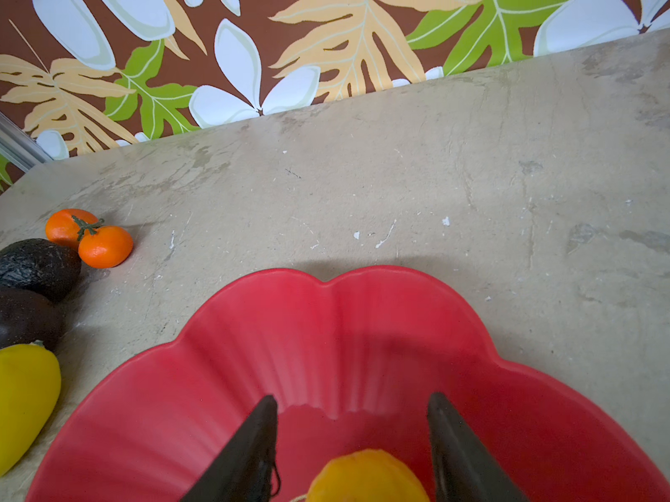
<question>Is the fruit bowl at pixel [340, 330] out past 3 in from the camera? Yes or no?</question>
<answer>yes</answer>
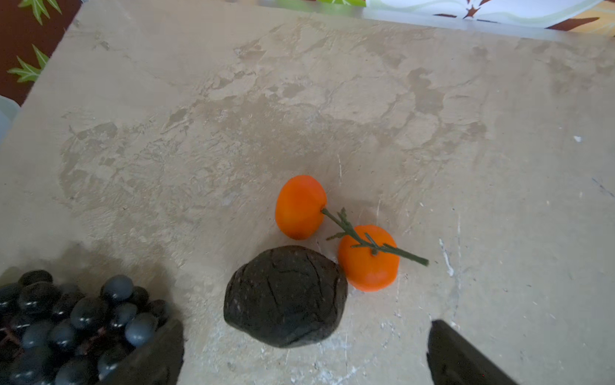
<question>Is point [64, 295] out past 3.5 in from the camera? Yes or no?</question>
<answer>yes</answer>
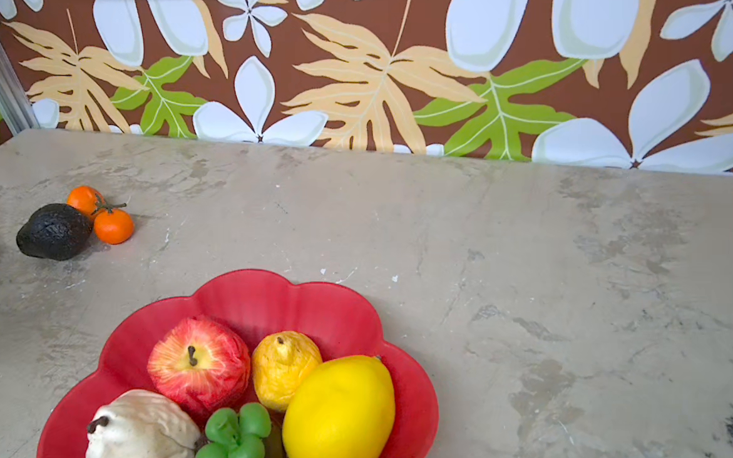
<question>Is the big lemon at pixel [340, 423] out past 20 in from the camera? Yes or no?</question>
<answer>no</answer>
